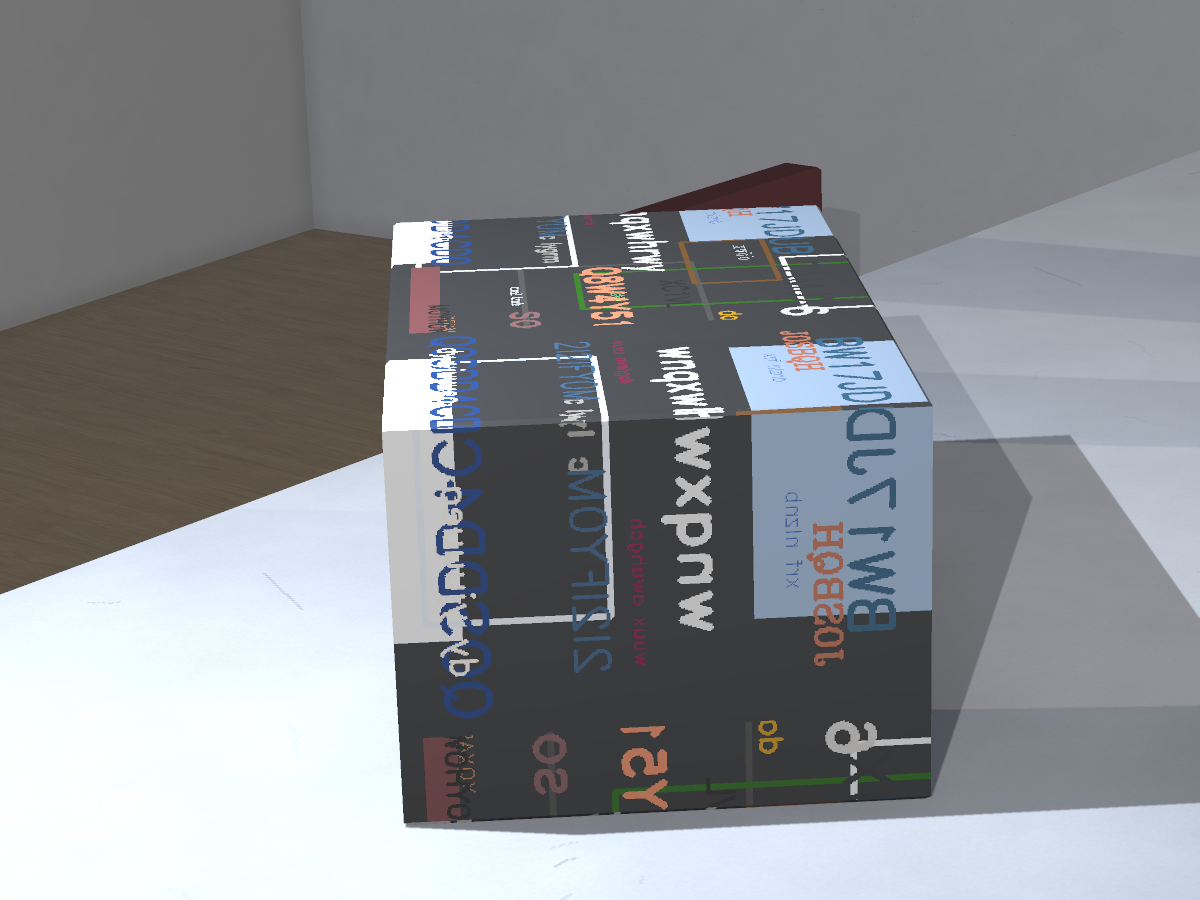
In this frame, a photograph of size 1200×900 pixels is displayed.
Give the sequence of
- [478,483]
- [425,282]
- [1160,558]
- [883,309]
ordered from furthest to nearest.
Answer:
[883,309] > [1160,558] > [425,282] > [478,483]

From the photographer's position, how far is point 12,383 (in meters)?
3.998

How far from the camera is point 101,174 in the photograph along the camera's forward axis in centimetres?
439.6

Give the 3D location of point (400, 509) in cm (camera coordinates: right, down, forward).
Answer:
(-3.4, 1.0, 48.5)

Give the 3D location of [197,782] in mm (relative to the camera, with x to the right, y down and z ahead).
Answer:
(-74, 61, 524)

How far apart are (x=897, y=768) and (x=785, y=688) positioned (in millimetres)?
26

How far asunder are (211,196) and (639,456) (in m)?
4.198

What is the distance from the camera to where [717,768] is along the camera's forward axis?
1.650 feet

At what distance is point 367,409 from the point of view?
382.7cm

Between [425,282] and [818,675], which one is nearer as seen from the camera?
[818,675]

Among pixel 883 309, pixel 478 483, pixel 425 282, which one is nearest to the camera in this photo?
pixel 478 483

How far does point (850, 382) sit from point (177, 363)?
3633 millimetres

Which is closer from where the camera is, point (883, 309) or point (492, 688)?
point (492, 688)

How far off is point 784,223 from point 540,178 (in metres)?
3.951

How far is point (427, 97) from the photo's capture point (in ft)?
15.177

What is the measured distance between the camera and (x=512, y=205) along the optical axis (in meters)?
4.588

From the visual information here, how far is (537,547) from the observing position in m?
0.488

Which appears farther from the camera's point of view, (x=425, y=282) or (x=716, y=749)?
(x=425, y=282)

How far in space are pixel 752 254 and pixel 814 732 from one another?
12.3cm

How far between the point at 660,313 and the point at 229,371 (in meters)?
3.520

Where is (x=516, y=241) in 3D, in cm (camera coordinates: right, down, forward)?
(-1.8, -4.4, 60.3)

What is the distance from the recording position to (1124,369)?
0.759m

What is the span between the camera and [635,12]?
4.353 meters
